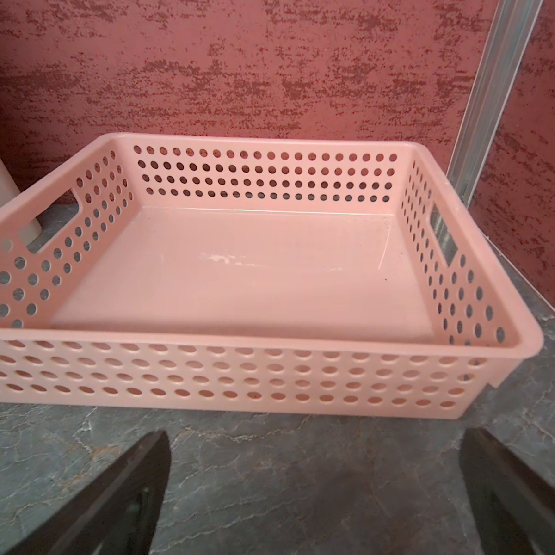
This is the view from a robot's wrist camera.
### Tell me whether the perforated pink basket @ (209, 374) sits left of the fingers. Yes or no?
yes

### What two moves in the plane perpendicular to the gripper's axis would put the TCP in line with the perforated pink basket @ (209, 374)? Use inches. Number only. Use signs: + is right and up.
-2.2, -1.4

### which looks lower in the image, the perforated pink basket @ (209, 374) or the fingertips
the fingertips

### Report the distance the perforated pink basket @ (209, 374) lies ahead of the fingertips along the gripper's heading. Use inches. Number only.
2.6

